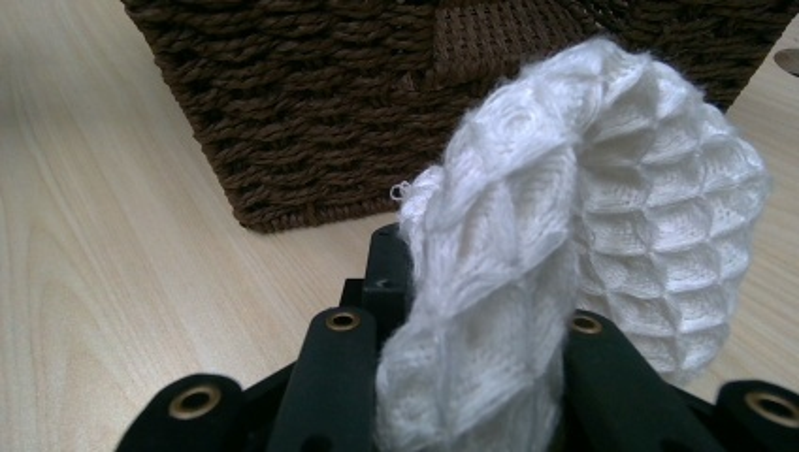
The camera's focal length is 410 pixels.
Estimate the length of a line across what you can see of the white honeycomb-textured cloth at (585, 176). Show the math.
Real size ~ 6.8 cm
Opposite edges: (553, 428), (604, 39)
Apparent size = sqrt((604 - 553)**2 + (428 - 39)**2) = 392 px
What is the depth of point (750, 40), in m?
0.169
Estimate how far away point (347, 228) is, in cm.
19.7
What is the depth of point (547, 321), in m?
0.065
